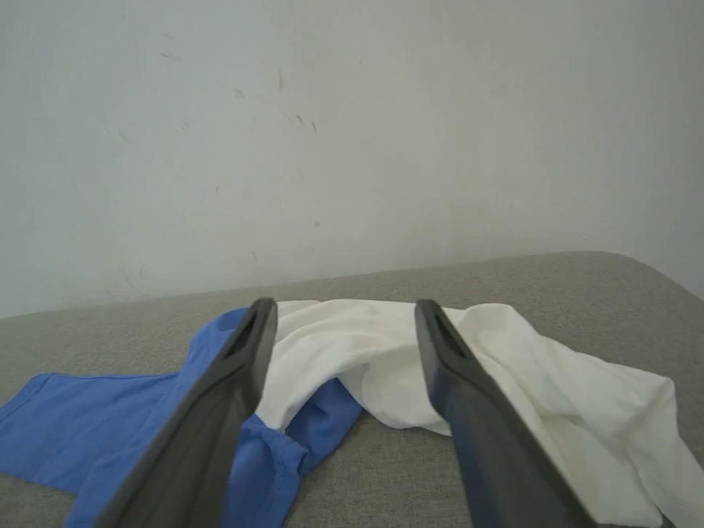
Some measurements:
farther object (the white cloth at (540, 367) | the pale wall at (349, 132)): The pale wall
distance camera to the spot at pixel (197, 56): 48 centimeters
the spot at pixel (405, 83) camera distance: 48 centimeters
